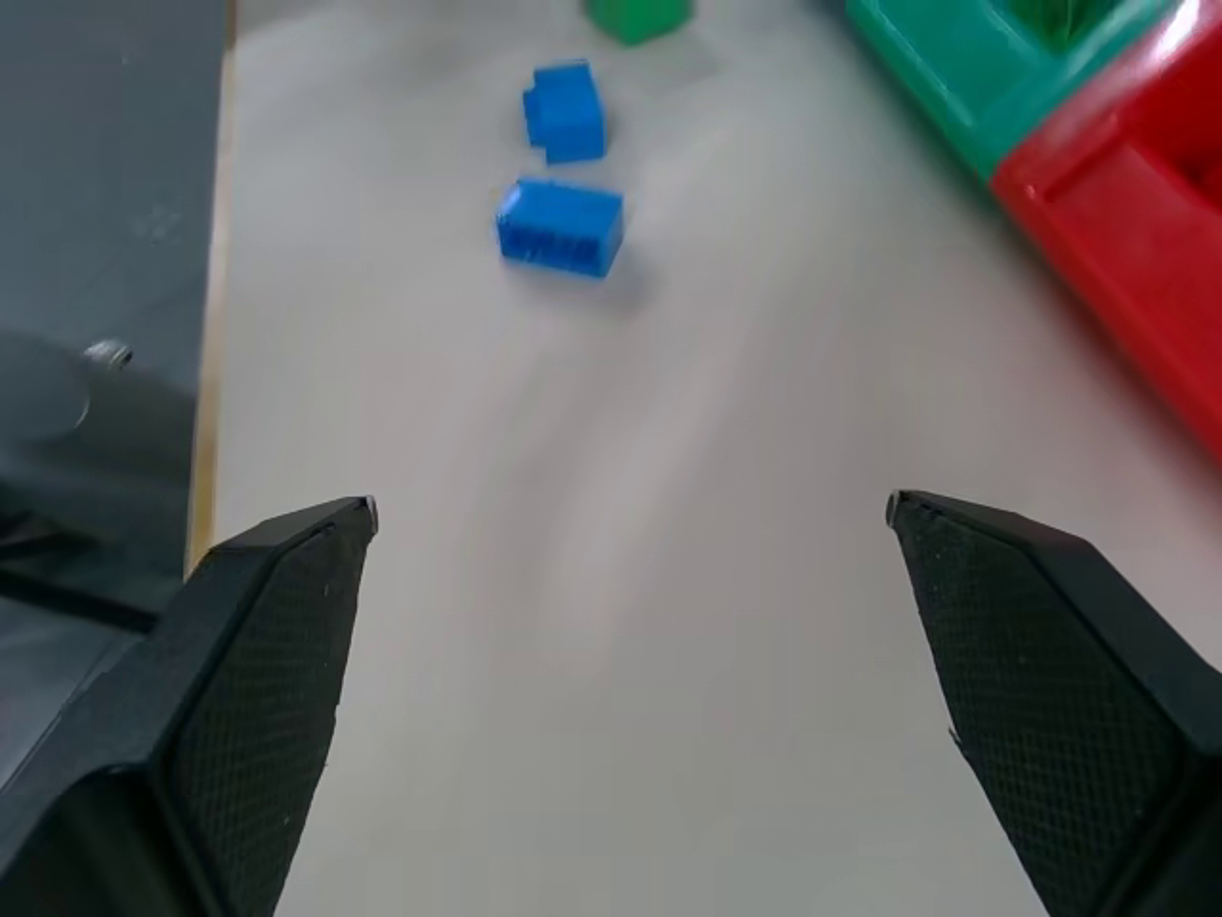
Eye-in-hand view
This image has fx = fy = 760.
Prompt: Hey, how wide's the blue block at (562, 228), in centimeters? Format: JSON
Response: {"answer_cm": 2.4}

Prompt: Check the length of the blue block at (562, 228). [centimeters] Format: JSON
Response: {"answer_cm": 3.6}

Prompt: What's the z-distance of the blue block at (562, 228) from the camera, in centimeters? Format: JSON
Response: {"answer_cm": 21.2}

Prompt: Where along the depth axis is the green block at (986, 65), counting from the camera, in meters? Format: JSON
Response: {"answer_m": 0.207}

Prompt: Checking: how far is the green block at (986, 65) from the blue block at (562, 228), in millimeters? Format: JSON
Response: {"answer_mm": 125}

